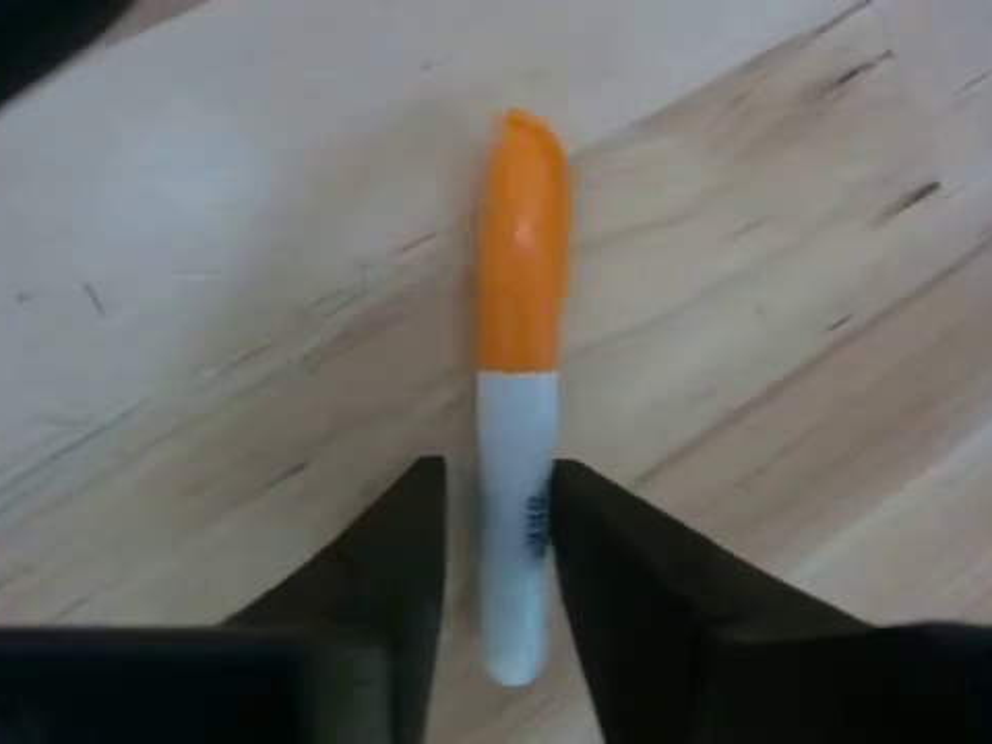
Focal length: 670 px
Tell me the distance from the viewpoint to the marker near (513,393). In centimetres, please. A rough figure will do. 8 centimetres
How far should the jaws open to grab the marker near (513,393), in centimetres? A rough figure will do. 1 centimetre
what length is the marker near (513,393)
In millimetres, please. 73 millimetres
